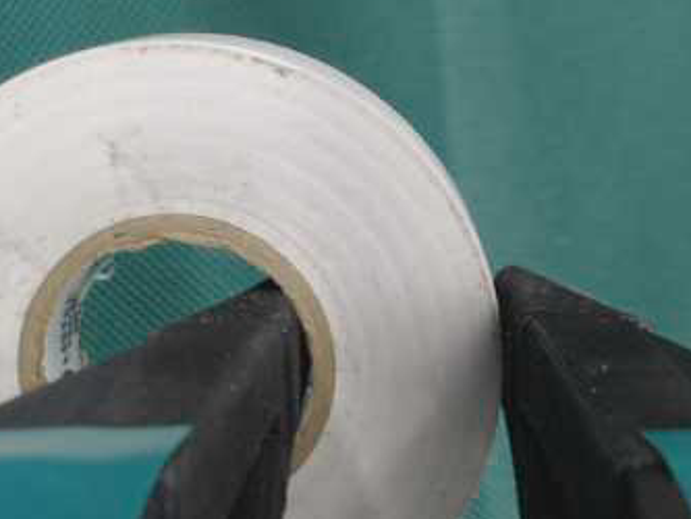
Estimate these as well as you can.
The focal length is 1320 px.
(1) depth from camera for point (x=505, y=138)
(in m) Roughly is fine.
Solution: That's 0.22 m.
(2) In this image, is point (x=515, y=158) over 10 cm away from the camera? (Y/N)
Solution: Y.
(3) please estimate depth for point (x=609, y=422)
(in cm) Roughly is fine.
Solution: Estimated at 10 cm.
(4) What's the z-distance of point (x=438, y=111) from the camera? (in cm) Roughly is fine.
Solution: The camera is 22 cm from point (x=438, y=111).
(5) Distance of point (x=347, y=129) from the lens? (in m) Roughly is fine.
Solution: The depth is 0.14 m.
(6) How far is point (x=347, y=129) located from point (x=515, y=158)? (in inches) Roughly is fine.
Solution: It's about 4 in.
